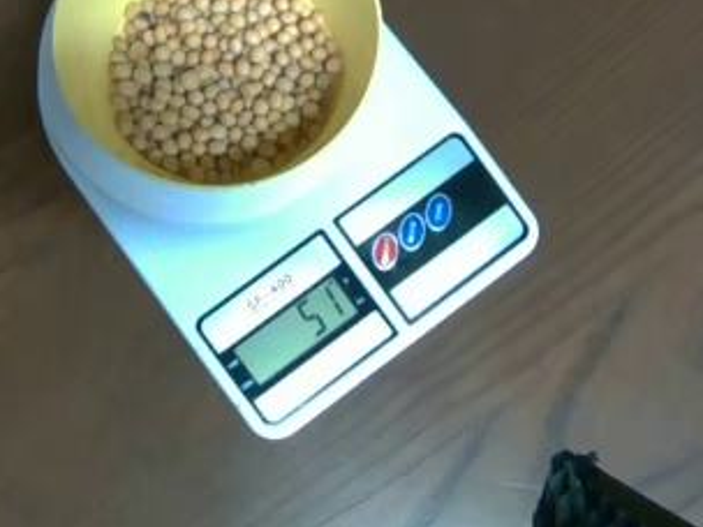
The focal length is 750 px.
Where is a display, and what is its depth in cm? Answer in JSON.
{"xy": [324, 310], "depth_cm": 31.8}
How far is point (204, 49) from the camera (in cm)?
30.4
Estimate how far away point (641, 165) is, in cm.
34.2
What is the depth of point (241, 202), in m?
0.270
